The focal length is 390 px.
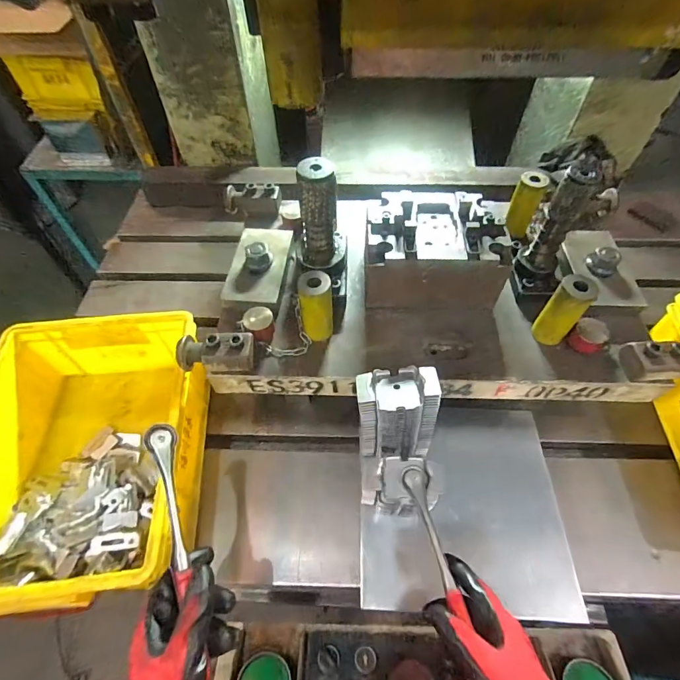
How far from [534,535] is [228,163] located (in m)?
0.921

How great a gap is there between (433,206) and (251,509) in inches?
19.13

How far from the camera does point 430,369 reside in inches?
17.50

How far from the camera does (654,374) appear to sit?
1.546 feet

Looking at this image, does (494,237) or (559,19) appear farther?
(494,237)

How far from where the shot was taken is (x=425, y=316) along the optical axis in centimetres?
54.2

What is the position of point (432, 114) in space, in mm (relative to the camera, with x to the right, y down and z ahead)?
(273, -662, 1156)

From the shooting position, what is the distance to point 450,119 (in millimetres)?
1164

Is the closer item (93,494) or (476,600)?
(476,600)

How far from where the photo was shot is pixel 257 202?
67.2 centimetres

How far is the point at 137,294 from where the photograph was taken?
2.518ft

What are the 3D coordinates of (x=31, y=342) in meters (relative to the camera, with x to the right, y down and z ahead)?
(-0.452, 0.004, 0.576)

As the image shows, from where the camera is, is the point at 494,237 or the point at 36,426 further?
the point at 36,426

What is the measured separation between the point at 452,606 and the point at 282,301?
41.6 cm

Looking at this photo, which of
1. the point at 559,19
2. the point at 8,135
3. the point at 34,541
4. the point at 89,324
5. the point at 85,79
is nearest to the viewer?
the point at 559,19

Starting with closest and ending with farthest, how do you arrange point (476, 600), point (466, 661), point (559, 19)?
point (559, 19)
point (466, 661)
point (476, 600)

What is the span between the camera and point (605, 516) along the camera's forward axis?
548mm

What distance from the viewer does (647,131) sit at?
816 millimetres

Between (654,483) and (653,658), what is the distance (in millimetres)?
1202

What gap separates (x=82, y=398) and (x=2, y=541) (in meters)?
0.220

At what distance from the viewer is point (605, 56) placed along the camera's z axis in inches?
11.21

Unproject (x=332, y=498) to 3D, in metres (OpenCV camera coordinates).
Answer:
(-0.011, 0.223, 0.556)

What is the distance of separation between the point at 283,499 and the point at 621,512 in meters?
0.462
